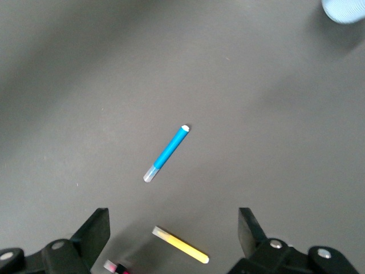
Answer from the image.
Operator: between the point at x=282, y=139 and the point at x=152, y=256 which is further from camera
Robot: the point at x=152, y=256
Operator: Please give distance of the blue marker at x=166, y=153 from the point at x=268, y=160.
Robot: 19.1 centimetres
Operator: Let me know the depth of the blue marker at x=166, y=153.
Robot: 40.6 centimetres
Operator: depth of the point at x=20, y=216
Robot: 46.4 centimetres
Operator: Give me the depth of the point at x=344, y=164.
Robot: 40.7 centimetres
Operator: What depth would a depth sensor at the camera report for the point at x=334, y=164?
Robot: 40.8 centimetres
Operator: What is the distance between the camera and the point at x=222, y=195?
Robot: 43.1 centimetres
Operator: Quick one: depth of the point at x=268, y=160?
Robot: 41.1 centimetres
